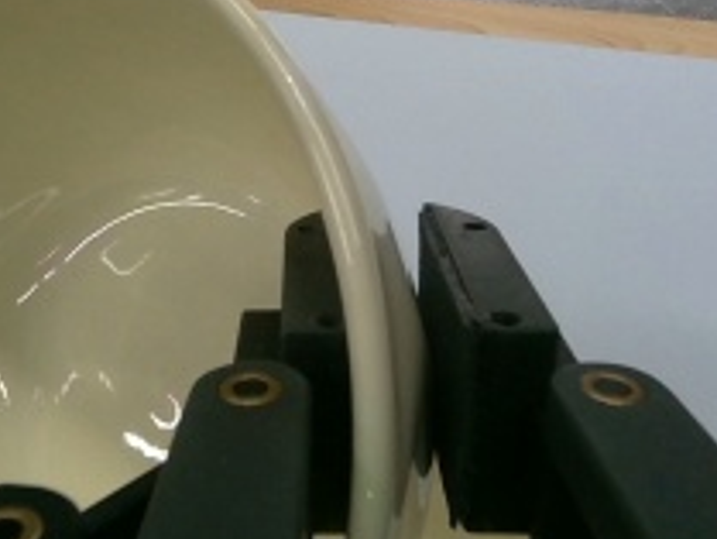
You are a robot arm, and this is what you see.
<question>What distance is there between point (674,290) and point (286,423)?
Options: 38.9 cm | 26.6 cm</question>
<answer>26.6 cm</answer>
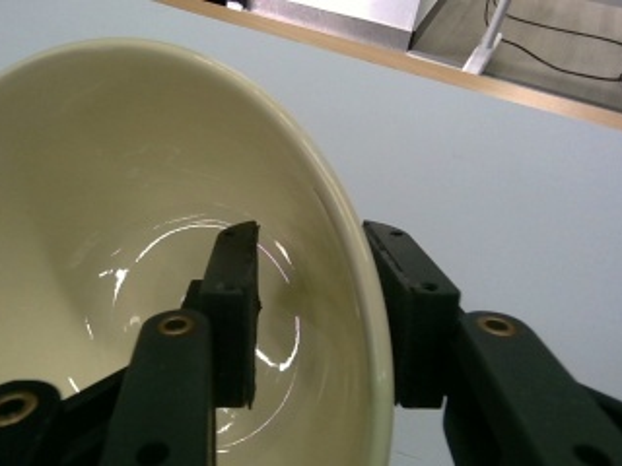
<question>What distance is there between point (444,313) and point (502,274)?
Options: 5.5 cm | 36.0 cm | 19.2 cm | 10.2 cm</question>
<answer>19.2 cm</answer>
